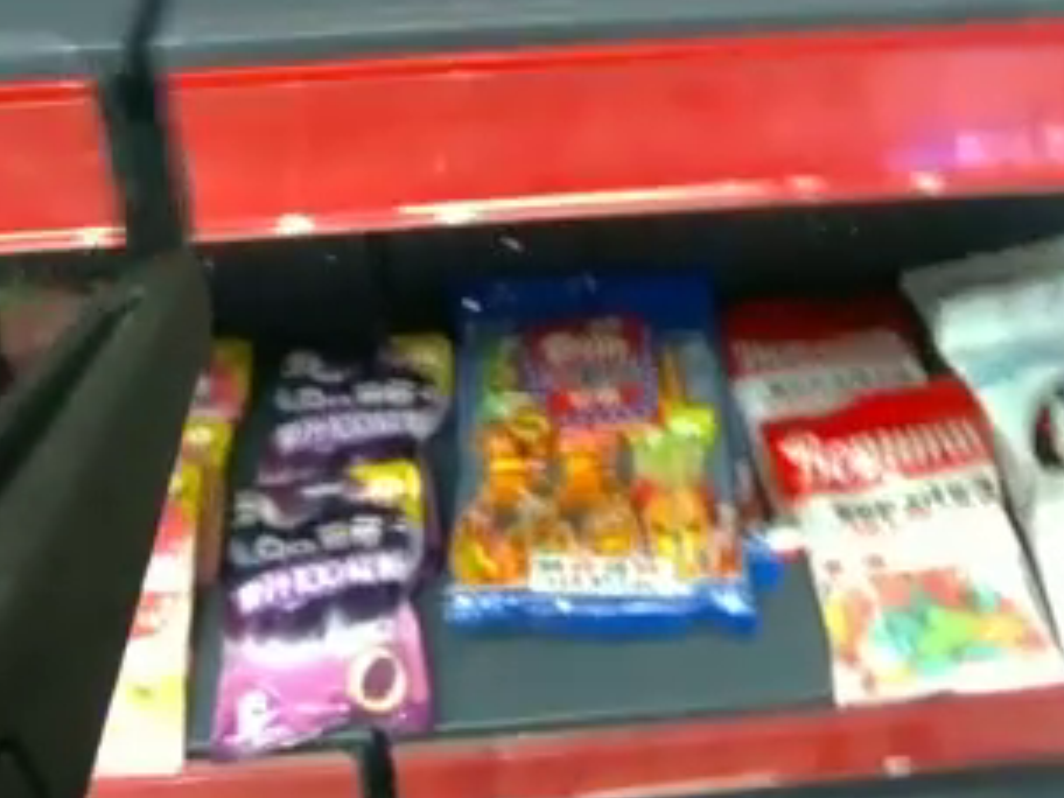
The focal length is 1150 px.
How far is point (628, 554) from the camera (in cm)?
59.4
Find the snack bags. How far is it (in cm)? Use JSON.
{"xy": [593, 467], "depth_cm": 62.8}
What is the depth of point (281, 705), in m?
0.559
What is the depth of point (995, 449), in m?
0.635
